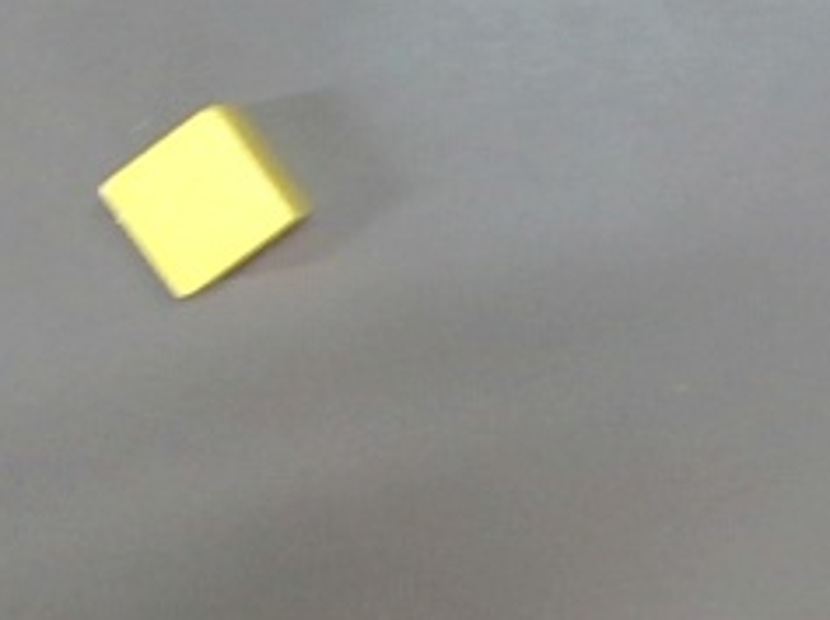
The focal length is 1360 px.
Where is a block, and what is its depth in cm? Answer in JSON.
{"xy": [201, 197], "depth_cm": 47.0}
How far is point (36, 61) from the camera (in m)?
0.511
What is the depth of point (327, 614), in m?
0.542
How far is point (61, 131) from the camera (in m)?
0.515
